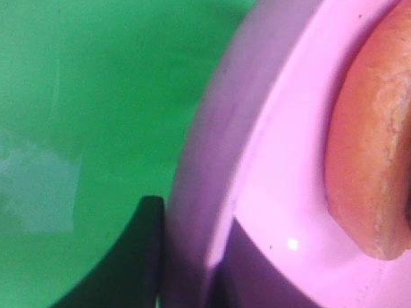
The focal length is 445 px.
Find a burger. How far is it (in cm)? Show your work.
Location: (381, 138)
Opposite edges: (395, 5), (395, 258)
Apparent size = 258 − 5 = 253 px
Physical size ≈ 8.7 cm
Depth = focal length × physical size ÷ apparent size = 445 × 8.7 ÷ 253 = 15.3 cm
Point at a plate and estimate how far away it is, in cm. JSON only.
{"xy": [288, 183], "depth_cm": 14.5}
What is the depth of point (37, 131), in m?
0.218
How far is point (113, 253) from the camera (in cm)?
8.7
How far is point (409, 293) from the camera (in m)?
0.199
